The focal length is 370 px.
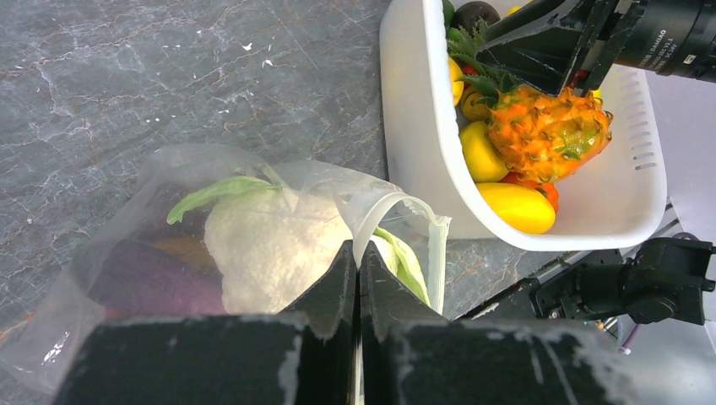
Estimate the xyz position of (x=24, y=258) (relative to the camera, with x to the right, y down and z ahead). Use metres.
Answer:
(-0.249, 0.040, 0.265)

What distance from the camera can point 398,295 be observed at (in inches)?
3.55

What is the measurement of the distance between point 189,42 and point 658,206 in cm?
49.5

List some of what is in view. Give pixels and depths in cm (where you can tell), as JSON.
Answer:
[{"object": "zip-top bag", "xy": [127, 219], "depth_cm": 29.4}, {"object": "cauliflower", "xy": [270, 245]}]

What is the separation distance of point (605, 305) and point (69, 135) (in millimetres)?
593

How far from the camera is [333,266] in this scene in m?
0.115

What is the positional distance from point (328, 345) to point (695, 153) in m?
0.790

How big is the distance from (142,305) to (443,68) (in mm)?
301

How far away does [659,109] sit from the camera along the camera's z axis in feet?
2.022

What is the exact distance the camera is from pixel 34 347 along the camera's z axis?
0.845 feet

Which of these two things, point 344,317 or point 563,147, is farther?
point 563,147

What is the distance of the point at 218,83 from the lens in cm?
35.0

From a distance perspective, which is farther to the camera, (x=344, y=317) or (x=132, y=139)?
(x=132, y=139)

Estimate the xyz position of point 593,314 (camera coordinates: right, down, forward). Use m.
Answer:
(0.303, 0.146, 0.476)

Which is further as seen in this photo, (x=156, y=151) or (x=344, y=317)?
(x=156, y=151)

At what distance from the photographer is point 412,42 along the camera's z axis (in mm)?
339

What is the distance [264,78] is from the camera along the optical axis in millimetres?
371

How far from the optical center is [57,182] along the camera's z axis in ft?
0.924
